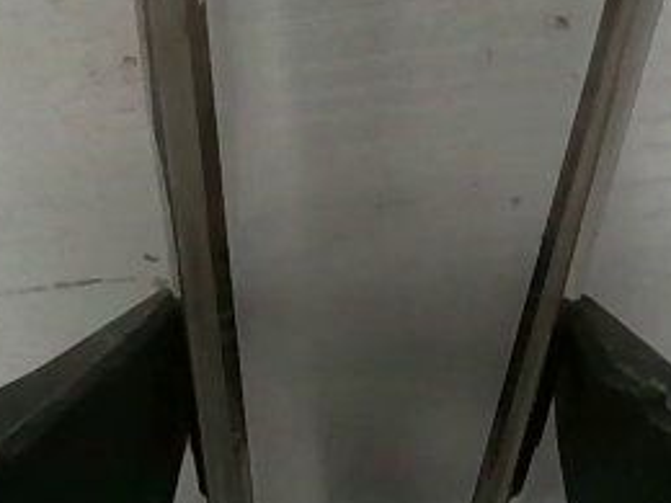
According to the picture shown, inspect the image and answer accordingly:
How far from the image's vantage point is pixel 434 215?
6.00 inches

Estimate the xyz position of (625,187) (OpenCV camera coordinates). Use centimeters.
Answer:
(4.3, -1.0, 14.7)

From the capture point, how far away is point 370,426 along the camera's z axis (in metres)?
0.165

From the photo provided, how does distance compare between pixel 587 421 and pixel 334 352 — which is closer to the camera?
pixel 587 421

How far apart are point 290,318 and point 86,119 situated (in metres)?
0.043

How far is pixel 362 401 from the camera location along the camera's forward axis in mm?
164

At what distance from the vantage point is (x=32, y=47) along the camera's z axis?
0.152m

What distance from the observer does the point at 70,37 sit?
15.0 cm

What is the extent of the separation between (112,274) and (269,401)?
0.105 feet

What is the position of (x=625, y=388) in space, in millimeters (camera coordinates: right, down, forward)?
(30, 14, 103)

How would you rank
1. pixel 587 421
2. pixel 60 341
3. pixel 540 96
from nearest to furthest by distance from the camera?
pixel 587 421 < pixel 540 96 < pixel 60 341

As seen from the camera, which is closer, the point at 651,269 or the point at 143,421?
the point at 143,421

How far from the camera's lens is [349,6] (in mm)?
144

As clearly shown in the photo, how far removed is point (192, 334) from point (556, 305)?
0.055 meters

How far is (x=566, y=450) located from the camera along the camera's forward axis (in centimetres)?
13.5

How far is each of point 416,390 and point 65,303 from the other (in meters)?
0.057

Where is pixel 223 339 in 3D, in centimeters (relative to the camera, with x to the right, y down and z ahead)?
(-1.7, 1.4, 16.3)

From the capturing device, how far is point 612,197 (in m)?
0.148

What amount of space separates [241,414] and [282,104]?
5.1cm

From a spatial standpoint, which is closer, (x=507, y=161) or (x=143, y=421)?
(x=143, y=421)

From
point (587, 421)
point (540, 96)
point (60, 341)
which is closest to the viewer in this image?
point (587, 421)

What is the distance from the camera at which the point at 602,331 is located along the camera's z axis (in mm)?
125

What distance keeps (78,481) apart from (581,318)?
0.066m
